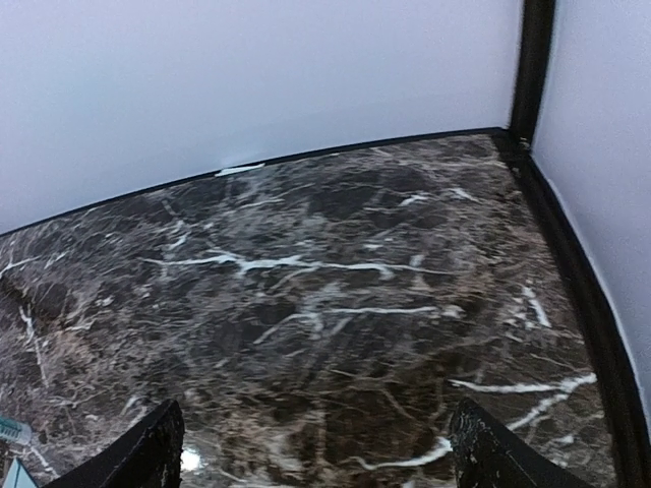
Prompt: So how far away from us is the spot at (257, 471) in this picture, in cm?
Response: 21.0 centimeters

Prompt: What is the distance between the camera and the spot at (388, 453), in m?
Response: 0.202 meters

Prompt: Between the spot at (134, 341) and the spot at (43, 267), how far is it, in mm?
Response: 256 millimeters

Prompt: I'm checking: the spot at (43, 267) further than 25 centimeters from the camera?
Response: Yes

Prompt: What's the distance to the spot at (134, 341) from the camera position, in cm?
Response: 29.8 centimeters

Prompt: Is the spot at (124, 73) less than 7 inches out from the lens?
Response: No

